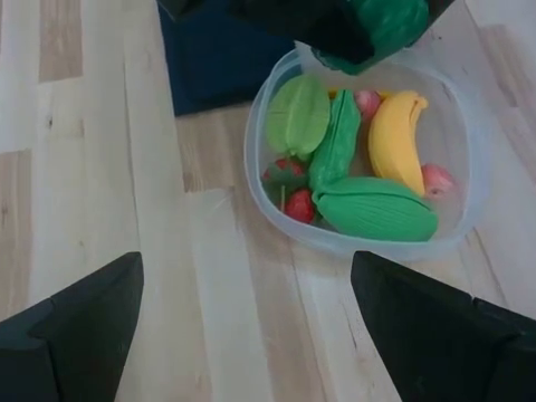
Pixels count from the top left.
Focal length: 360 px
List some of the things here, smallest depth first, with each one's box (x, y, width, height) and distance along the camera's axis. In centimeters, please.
red toy strawberry: [284, 189, 31, 35]; 27.5 cm
pink toy fruit: [421, 163, 36, 37]; 27.6 cm
yellow toy banana: [368, 90, 60, 107]; 28.0 cm
red toy strawberry: [262, 159, 45, 26]; 28.8 cm
pink toy fruit: [355, 90, 27, 32]; 29.9 cm
clear plastic container: [245, 47, 245, 214]; 32.1 cm
dark blue cloth: [160, 0, 134, 116]; 35.1 cm

